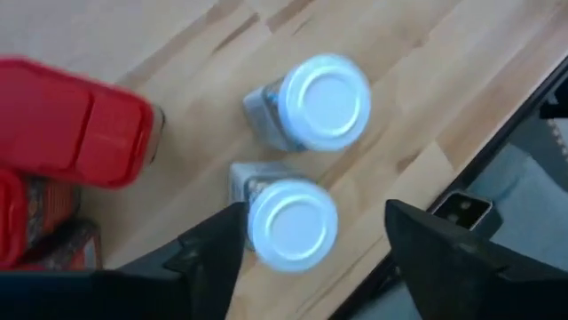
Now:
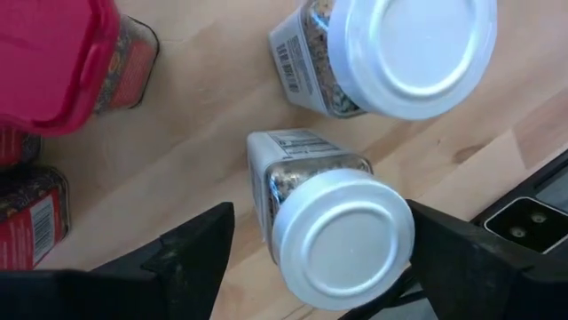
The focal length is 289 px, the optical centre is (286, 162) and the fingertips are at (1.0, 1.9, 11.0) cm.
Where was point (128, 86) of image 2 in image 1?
[151, 150]
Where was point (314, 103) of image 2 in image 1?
[279, 143]
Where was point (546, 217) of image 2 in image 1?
[470, 203]
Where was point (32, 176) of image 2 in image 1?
[77, 226]
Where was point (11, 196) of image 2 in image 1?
[69, 242]
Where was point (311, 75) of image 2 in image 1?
[274, 126]
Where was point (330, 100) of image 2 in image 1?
[288, 142]
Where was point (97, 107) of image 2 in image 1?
[141, 168]
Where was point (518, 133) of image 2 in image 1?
[441, 143]
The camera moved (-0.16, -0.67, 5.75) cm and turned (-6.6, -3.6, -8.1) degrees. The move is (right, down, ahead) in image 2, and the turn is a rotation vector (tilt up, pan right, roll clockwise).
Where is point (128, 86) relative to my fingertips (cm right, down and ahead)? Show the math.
In image 1: (151, 150)
Lens distortion: small
Without the rotation = (151, 150) rotated by (6.6, 3.6, 8.1) degrees = (176, 100)
Parallax in x = 176 − 128 = 48 px
Pixels from centre = 176 − 286 = -110 px
Depth = (focal length × move right − pixels from centre × move ahead) ÷ parallax = (289 × (-0.16) − (-110) × 5.75) ÷ 48 = (-46.24 − (-632.5)) ÷ 48 = 586.26 ÷ 48 = 12.2 cm
Right of the camera = (x − centre x) × depth ÷ focal length = (128 − 286) × 12.2 ÷ 289 = -6.7 cm
Down from the camera = (y − centre y) × depth ÷ focal length = (86 − 162) × 12.2 ÷ 289 = -3.2 cm
From the fingertips = (right, down, depth) − fingertips = (-6.7, -3.2, 12.2) − (1.0, 1.9, 11.0) = (-7.7, -5.1, 1.2) cm
Would the fingertips close on that exact spot? no
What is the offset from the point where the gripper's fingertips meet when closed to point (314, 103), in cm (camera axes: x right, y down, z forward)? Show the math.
In image 1: (279, 143)
Lens distortion: small
Without the rotation = (279, 143) rotated by (6.6, 3.6, 8.1) degrees = (302, 110)
Parallax in x = 302 − 314 = -12 px
Pixels from centre = 302 − 286 = 16 px
Depth = (focal length × move right − pixels from centre × move ahead) ÷ parallax = (289 × (-0.16) − 16 × 5.75) ÷ (-12) = (-46.24 − 92) ÷ (-12) = -138.24 ÷ (-12) = 11.5 cm
Right of the camera = (x − centre x) × depth ÷ focal length = (314 − 286) × 11.5 ÷ 289 = 1.1 cm
Down from the camera = (y − centre y) × depth ÷ focal length = (103 − 162) × 11.5 ÷ 289 = -2.3 cm
From the fingertips = (right, down, depth) − fingertips = (1.1, -2.3, 11.5) − (1.0, 1.9, 11.0) = (0.1, -4.2, 0.5) cm
Would the fingertips close on that exact spot? no
